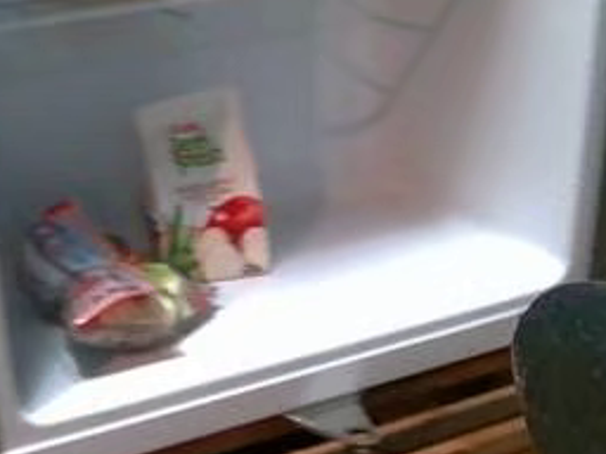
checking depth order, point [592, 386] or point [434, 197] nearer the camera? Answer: point [592, 386]
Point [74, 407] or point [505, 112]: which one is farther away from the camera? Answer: point [505, 112]
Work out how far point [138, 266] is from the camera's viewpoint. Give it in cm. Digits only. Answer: 56.1
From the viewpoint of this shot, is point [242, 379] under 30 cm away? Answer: No
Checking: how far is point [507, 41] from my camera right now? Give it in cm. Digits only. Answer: 61.5
